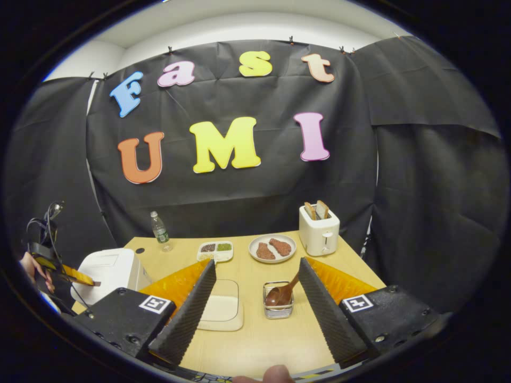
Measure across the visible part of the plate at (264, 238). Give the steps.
Real size ~ 20.4 cm
Edges: (248, 248), (296, 248)
Apparent size = 296 - 248 = 48 px
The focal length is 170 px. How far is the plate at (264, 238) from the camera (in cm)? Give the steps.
Distance = focal length * real size / apparent size = 170 * 20.4 / 48 = 72.2 cm
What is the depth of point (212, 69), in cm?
73.5
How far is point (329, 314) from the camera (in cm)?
6.5
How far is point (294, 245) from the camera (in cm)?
69.4
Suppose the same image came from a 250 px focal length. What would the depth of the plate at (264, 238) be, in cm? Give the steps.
Distance = focal length * real size / apparent size = 250 * 20.4 / 48 = 106.2 cm
